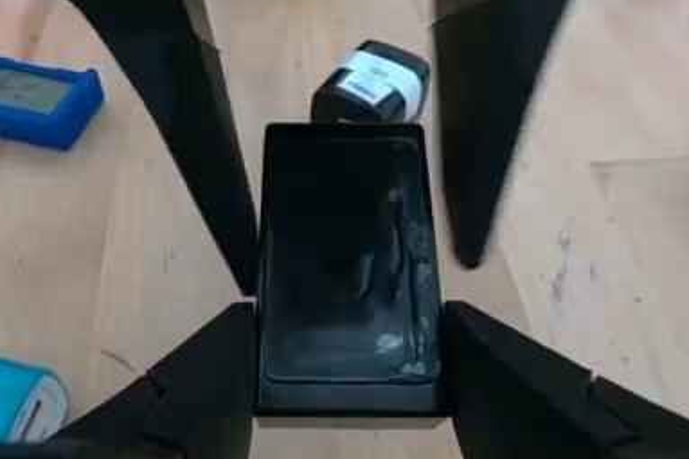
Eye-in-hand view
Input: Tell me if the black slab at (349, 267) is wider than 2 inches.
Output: nope
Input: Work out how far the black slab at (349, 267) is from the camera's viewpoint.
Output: 10.9 centimetres
